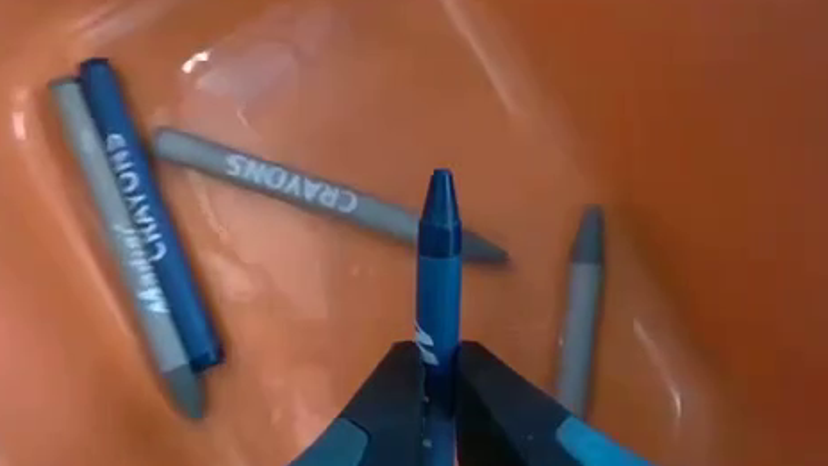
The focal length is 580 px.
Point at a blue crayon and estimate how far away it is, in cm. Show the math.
Pixel: (97, 74)
Edges: (89, 59), (209, 367)
Apparent span = √((209 - 89)² + (367 - 59)²) = 331 px
Physical span ≈ 8.0 cm
Distance from the camera = focal length · physical span / apparent span = 580 · 8.0 / 331 = 14.0 cm
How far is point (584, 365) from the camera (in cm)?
14.1
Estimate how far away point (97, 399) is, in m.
0.131
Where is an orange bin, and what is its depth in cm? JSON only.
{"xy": [314, 61], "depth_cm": 14.3}
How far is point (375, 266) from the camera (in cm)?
14.6
